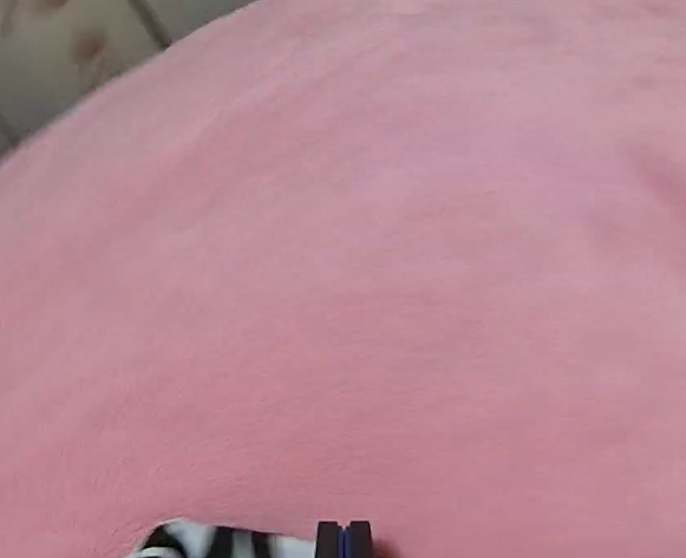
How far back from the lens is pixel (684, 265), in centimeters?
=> 14.2 centimeters
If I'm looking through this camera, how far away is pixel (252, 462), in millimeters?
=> 151 millimeters
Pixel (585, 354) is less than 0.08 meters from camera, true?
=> no
